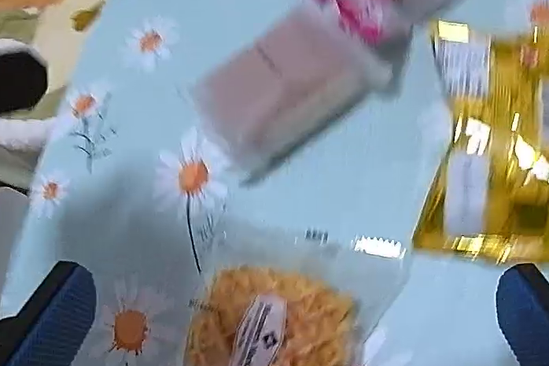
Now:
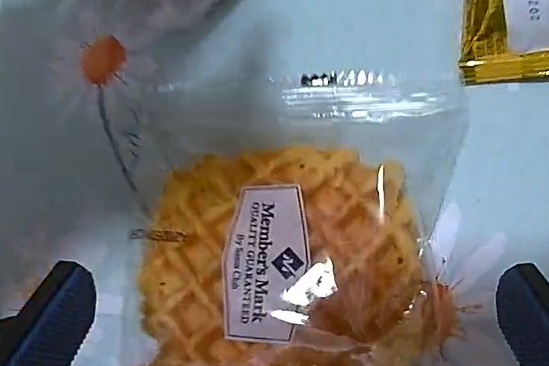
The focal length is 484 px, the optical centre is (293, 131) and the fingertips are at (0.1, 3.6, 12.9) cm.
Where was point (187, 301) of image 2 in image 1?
[212, 347]
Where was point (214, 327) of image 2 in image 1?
[223, 364]
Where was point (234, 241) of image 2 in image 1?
[245, 321]
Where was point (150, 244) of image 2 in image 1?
[200, 310]
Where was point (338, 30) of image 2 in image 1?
[342, 199]
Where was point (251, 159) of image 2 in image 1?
[267, 275]
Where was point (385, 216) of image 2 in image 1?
[331, 326]
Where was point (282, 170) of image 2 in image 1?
[282, 286]
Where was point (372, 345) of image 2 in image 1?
out of view
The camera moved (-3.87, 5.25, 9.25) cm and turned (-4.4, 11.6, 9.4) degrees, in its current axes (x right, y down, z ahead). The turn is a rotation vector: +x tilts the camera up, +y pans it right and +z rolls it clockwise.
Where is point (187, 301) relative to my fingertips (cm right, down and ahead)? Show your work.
Same point in image 1: (212, 347)
Lens distortion: significant, but it mostly cancels in the depth
With the camera's turn undone = (212, 347) rotated by (4.4, -11.6, -9.4) degrees = (146, 331)
Shift in x = 146 − 187 = -41 px
Pixels from centre = 146 − 293 = -147 px
Depth = (focal length × move right − pixels from centre × move ahead) / shift = (484 × (-3.87) − (-147) × 9.25) / (-41) = (-1873.08 − (-1359.75)) / (-41) = -513.33 / (-41) = 12.5 cm
Right of the camera ≈ -2.9 cm
Down from the camera ≈ 4.7 cm
Offset = (right, down, depth) − fingertips = (-2.9, 4.7, 12.5) − (0.1, 3.6, 12.9) = (-3.0, 1.1, -0.4) cm
If I closed now, would that point be between the fingertips? maybe
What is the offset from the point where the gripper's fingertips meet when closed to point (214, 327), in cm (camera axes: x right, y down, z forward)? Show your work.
Same point in image 1: (223, 364)
Lens distortion: significant, but it mostly cancels in the depth
With the camera's turn undone = (223, 364) rotated by (4.4, -11.6, -9.4) degrees = (161, 345)
Shift in x = 161 − 214 = -53 px
Pixels from centre = 161 − 293 = -132 px
Depth = (focal length × move right − pixels from centre × move ahead) / shift = (484 × (-3.87) − (-132) × 9.25) / (-53) = (-1873.08 − (-1221)) / (-53) = -652.08 / (-53) = 12.3 cm
Right of the camera ≈ -2.1 cm
Down from the camera ≈ 5.3 cm
Offset = (right, down, depth) − fingertips = (-2.1, 5.3, 12.3) − (0.1, 3.6, 12.9) = (-2.2, 1.7, -0.6) cm
If I closed now, would that point be between the fingertips? maybe
